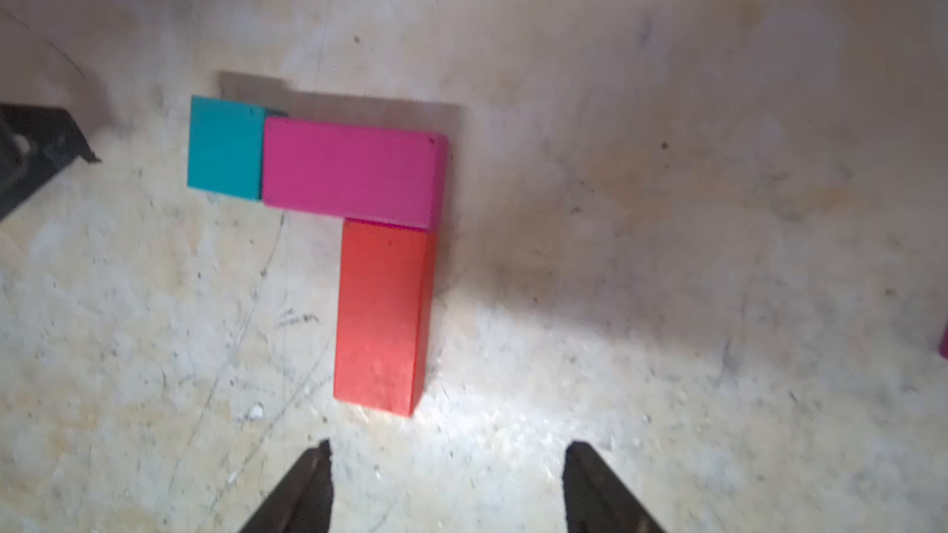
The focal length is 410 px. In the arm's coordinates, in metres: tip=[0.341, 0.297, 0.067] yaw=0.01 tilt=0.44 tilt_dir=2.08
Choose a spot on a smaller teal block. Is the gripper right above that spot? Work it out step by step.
Smaller teal block: pixel (226, 133)
Where the gripper would land: (475, 385)
Offset right in the picture ~ -0.086 m
Offset up in the picture ~ 0.085 m
Picture right, in the arm's axes = (cos(yaw), sin(yaw)) = (cos(0.01), sin(0.01)) = (1.000, 0.010)
Picture up, in the arm's axes = (-sin(yaw), cos(yaw)) = (-0.010, 1.000)
Move = offset right * picture right + offset up * picture up = -0.086 * (1.000, 0.010) + 0.085 * (-0.010, 1.000) = (-0.087, 0.084) m
New position = tip + move = (0.341, 0.297) + (-0.087, 0.084) = (0.254, 0.381) m
Distance to move = sqrt((-0.087)**2 + 0.084**2) = 0.121 m
Lined up (within 0.02 m)? 0.121 >= 0.02, so no
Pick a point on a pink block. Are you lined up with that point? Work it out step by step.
Pink block: pixel (363, 173)
Where the gripper would land: (475, 385)
Offset right in the picture ~ -0.035 m
Offset up in the picture ~ 0.071 m
Picture right, in the arm's axes = (cos(yaw), sin(yaw)) = (cos(0.01), sin(0.01)) = (1.000, 0.010)
Picture up, in the arm's axes = (-sin(yaw), cos(yaw)) = (-0.010, 1.000)
Move = offset right * picture right + offset up * picture up = -0.035 * (1.000, 0.010) + 0.071 * (-0.010, 1.000) = (-0.036, 0.071) m
New position = tip + move = (0.341, 0.297) + (-0.036, 0.071) = (0.305, 0.368) m
Distance to move = sqrt((-0.036)**2 + 0.071**2) = 0.080 m
Lined up (within 0.02 m)? 0.080 >= 0.02, so no
